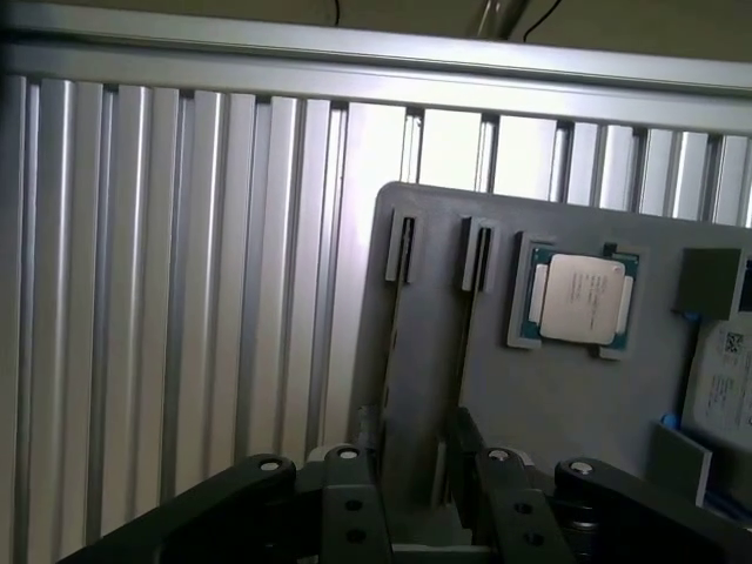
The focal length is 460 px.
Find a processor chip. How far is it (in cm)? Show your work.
Pixel: (583, 293)
Edges: (577, 341), (590, 256)
Apparent size = √((590 - 577)² + (341 - 256)²) = 86 px
Real size ≈ 4.2 cm
Distance = focal length × real size / apparent size = 460 × 4.2 / 86 = 22.5 cm
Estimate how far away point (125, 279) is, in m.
0.241
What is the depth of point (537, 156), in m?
0.241
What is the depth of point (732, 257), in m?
0.205
